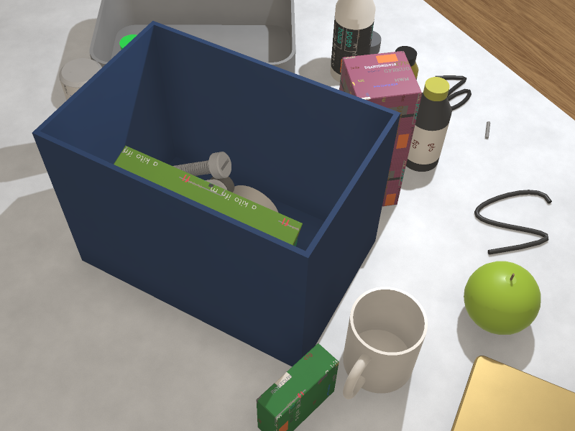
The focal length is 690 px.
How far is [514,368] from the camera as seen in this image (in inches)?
29.59

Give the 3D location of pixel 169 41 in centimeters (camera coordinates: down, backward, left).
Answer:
(-19.6, -78.0, 13.2)

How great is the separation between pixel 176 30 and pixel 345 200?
0.29 meters

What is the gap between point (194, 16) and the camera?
1.11 metres

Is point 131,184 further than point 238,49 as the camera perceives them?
No

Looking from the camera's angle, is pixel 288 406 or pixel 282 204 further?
pixel 282 204

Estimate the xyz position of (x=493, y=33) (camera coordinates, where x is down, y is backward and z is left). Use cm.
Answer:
(-64.2, -244.8, -72.5)

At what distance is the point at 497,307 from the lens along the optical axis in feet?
2.42

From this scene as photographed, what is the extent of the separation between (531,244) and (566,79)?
64.82 inches

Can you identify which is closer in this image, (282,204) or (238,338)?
(238,338)

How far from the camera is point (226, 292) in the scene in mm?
709

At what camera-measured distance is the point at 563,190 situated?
922mm

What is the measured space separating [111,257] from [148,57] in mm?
232

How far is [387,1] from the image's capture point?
1.17 meters

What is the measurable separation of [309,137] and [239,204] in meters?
0.12

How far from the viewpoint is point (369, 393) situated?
745 mm

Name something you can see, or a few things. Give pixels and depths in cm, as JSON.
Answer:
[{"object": "box", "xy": [297, 391], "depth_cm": 66.7}, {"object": "bolt", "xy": [213, 166], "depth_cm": 79.0}, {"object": "bottle", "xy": [430, 126], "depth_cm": 87.0}]

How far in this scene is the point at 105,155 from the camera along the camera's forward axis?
2.588ft
